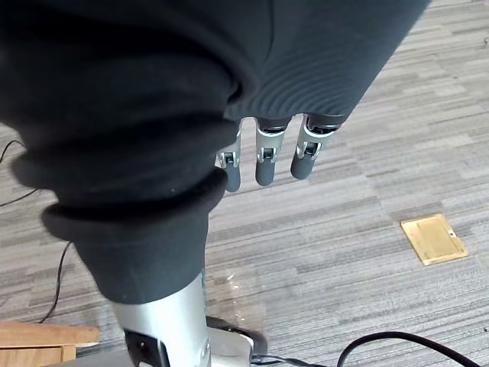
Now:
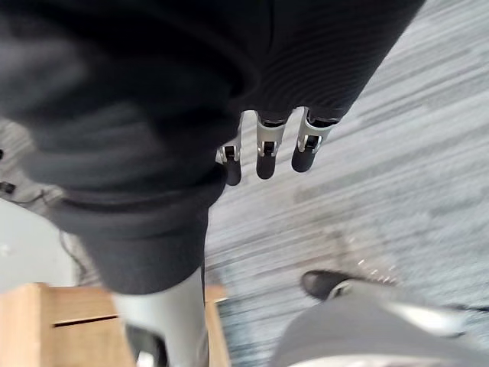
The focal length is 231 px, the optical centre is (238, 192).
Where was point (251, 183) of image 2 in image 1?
hidden
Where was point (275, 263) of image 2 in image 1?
hidden
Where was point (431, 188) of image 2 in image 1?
[301, 247]
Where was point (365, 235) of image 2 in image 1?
[245, 283]
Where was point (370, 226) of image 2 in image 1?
[250, 275]
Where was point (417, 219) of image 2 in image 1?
[287, 273]
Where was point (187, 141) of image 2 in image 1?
on the gripper
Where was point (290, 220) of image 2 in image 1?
hidden
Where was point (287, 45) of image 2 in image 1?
on the gripper
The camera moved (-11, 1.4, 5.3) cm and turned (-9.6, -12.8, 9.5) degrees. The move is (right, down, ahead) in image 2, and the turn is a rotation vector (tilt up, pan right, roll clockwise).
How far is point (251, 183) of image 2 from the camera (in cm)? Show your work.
Same point in image 1: hidden, so can't triangulate
Depth ≈ 64.6 cm
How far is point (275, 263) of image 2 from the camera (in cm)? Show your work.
Same point in image 1: hidden, so can't triangulate
Depth ≈ 57.6 cm
